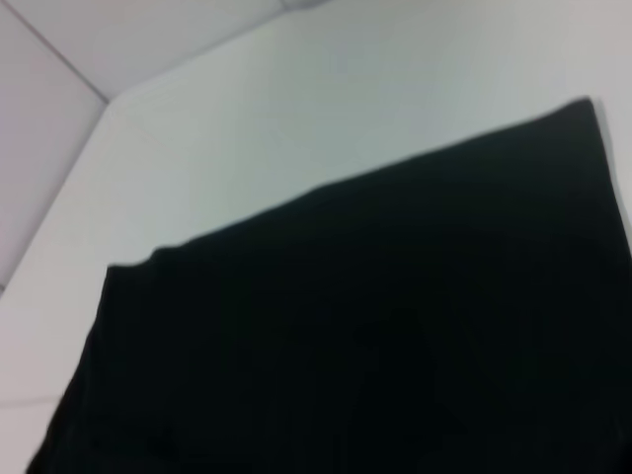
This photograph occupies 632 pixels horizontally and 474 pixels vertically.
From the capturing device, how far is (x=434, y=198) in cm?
48.2

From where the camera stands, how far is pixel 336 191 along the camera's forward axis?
0.558m

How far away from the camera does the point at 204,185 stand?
705 millimetres

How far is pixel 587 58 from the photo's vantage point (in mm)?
485

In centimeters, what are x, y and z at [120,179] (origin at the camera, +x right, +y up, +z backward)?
(-28.4, 8.4, -84.8)

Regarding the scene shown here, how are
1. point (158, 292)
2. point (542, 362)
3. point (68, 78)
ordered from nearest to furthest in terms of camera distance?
point (542, 362)
point (158, 292)
point (68, 78)

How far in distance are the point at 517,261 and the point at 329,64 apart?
401 millimetres

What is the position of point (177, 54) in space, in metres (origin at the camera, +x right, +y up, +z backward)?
(-0.233, 0.296, -0.967)

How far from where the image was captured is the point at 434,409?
0.375 meters

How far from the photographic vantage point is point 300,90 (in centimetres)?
71.5

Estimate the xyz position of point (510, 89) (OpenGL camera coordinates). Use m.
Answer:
(0.160, 0.128, -0.514)

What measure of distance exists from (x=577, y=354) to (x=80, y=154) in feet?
2.881

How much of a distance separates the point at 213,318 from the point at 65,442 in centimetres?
17.8

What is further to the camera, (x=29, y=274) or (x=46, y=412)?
(x=29, y=274)

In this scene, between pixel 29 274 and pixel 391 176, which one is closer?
pixel 391 176

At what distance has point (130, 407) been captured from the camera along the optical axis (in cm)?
53.5

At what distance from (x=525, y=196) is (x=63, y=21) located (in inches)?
31.54

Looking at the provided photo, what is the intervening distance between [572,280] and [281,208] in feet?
0.967

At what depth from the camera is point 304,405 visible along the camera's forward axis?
0.432m

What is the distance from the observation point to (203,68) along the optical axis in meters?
0.923

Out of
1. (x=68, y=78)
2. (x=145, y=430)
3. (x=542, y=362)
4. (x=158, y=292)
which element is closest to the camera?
(x=542, y=362)

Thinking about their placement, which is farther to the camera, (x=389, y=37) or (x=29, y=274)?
(x=29, y=274)

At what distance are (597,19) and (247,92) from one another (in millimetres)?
436
